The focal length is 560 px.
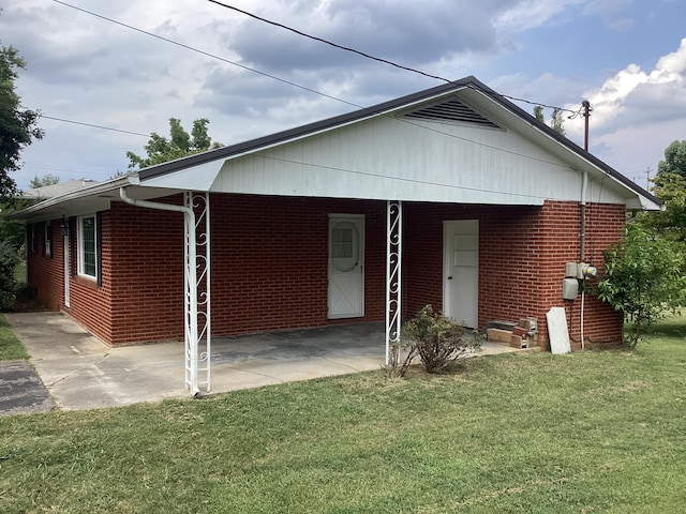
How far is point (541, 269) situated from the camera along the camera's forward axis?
29.6 feet

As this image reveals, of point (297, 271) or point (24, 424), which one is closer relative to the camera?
point (24, 424)

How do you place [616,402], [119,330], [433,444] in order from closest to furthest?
[433,444] < [616,402] < [119,330]

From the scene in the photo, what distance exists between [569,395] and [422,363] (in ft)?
6.21

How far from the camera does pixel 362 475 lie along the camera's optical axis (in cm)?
413

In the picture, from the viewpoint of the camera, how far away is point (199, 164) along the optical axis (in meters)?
5.65

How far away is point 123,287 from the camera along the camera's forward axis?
346 inches

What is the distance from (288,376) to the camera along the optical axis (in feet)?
22.8

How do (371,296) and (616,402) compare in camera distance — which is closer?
(616,402)

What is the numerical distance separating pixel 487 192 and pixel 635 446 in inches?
168

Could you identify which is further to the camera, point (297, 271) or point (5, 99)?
point (5, 99)

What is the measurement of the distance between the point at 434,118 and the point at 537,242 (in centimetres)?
284

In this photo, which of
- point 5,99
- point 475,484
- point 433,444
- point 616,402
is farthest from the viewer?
point 5,99

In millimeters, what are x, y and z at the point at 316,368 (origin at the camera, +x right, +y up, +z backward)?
(-344, -1467, -7398)

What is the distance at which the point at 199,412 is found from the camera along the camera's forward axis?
545 cm

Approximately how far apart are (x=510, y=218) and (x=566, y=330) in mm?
2030

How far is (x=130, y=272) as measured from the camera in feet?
29.0

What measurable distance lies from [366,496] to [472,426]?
5.80 ft

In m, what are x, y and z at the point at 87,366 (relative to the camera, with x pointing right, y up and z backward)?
(-3.29, -1.41, -7.27)

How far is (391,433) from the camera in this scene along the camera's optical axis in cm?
505

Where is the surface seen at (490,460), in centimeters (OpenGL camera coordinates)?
(115, -160, -442)

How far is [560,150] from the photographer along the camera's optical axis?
8805 millimetres

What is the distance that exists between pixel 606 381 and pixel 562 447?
2.74 meters
